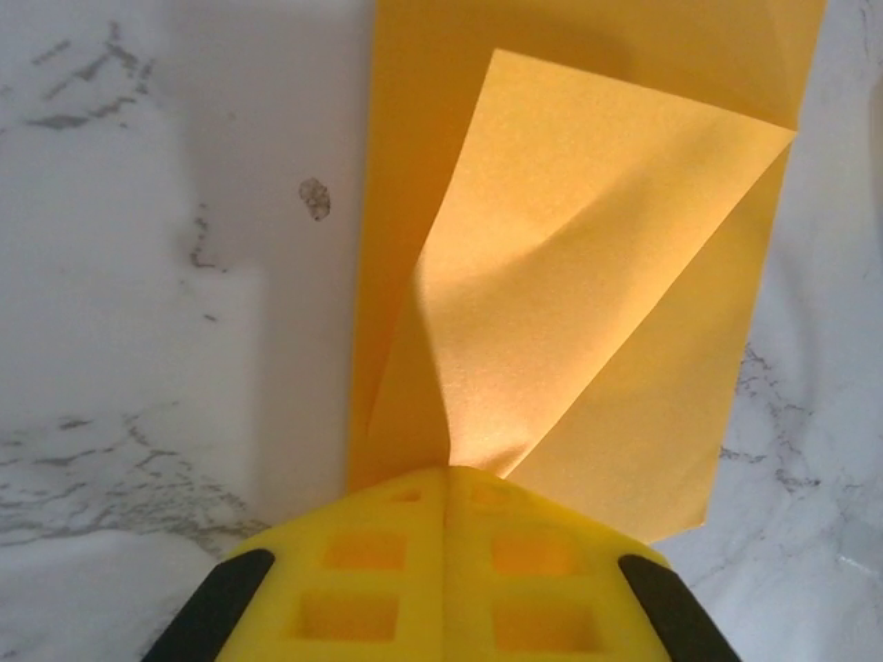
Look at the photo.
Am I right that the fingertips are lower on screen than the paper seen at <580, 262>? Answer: Yes
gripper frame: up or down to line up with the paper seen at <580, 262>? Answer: up
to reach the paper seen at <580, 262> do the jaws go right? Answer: Yes
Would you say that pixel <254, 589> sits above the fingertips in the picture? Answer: No
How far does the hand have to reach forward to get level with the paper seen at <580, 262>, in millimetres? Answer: 20
